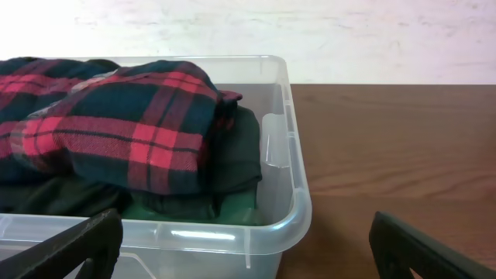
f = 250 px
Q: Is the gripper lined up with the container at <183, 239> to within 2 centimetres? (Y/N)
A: N
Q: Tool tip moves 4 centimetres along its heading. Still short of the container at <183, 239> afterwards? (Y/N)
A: N
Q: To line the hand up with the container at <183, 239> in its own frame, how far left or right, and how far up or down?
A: left 3.1 centimetres; down 2.7 centimetres
